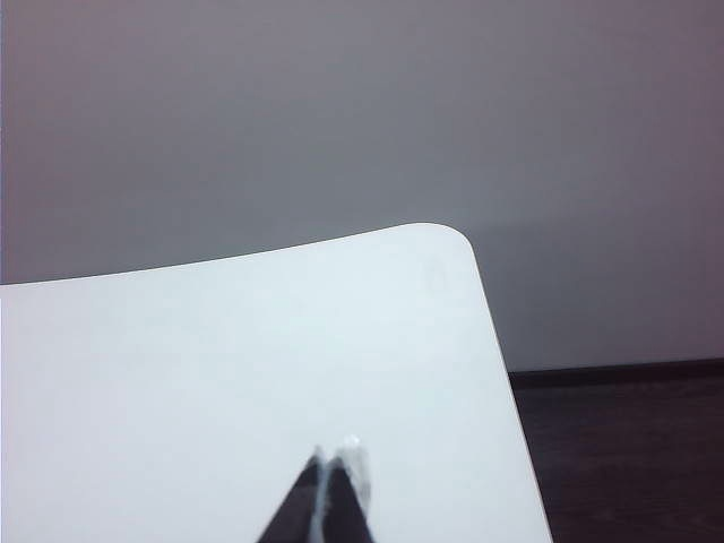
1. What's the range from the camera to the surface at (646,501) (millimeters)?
1005 mm
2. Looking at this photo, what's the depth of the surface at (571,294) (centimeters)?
97.2 cm
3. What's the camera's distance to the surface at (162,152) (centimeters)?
78.8 cm
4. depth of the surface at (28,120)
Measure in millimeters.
756 mm
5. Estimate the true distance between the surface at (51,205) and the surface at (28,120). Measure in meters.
0.148 m
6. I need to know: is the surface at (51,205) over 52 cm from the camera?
Yes
